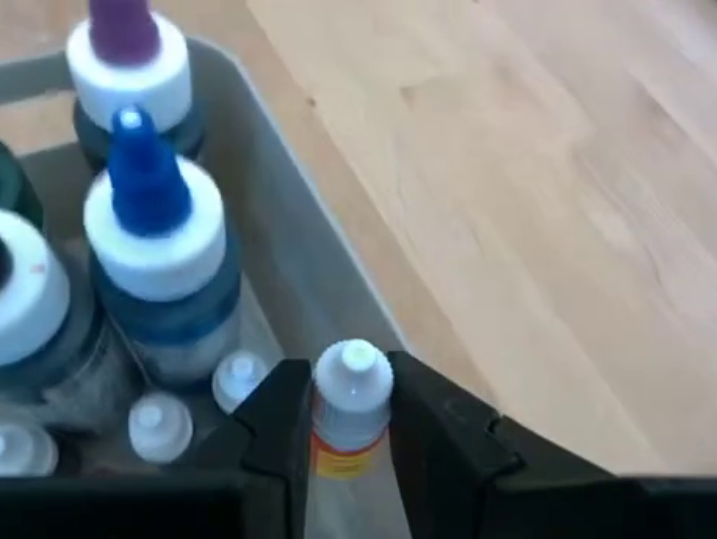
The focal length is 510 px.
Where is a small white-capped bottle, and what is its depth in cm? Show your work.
Position in the image: (241, 370)
Opposite edges: (215, 397), (256, 356)
Size in pixels = sqrt((256 - 215)^2 + (397 - 356)^2) = 58 px
Actual size ≈ 1.7 cm
Distance from the camera = focal length * actual size / size in pixels = 510 * 1.7 / 58 = 14.9 cm
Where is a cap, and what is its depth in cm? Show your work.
Position in the image: (162, 428)
Opposite edges: (129, 427), (193, 427)
Size in pixels = 193 - 129 = 64 px
Actual size ≈ 1.8 cm
Distance from the camera = focal length * actual size / size in pixels = 510 * 1.8 / 64 = 14.3 cm
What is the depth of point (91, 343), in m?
0.12
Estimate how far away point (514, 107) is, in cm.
26.5
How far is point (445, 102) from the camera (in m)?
0.26
